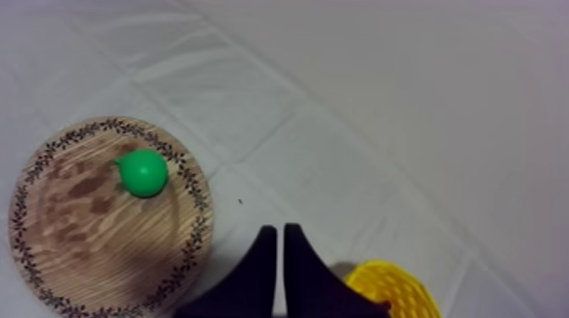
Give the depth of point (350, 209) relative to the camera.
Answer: 51.7 cm
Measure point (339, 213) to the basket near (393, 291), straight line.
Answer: 14.9 cm
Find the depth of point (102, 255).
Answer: 36.3 cm
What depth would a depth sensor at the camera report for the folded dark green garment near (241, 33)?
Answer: not in this picture
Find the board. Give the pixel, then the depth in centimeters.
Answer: (85, 245), 36.0 cm
